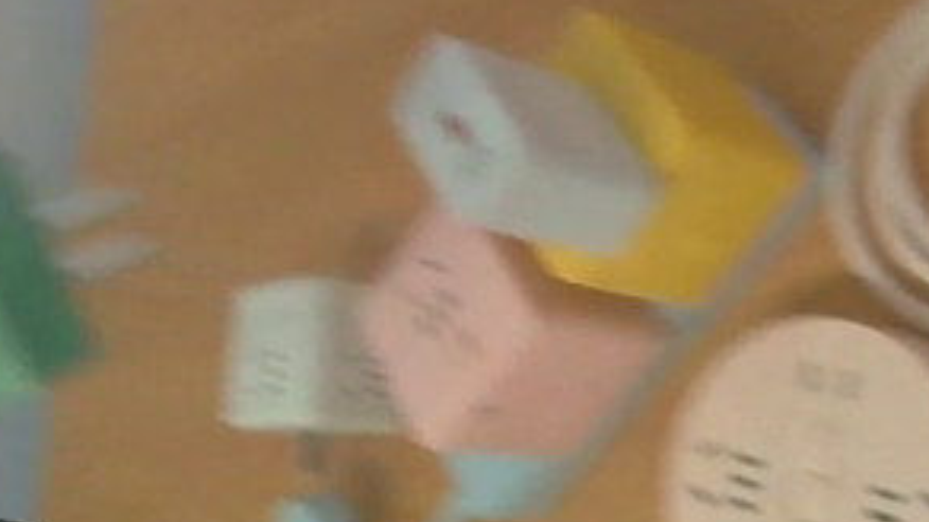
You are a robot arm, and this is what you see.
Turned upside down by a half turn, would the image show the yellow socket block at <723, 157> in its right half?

no

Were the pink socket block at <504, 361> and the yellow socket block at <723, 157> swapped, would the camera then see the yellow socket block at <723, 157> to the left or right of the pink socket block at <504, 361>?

left

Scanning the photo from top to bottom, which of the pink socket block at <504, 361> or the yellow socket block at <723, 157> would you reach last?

the pink socket block

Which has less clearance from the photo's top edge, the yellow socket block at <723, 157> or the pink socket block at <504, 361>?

the yellow socket block

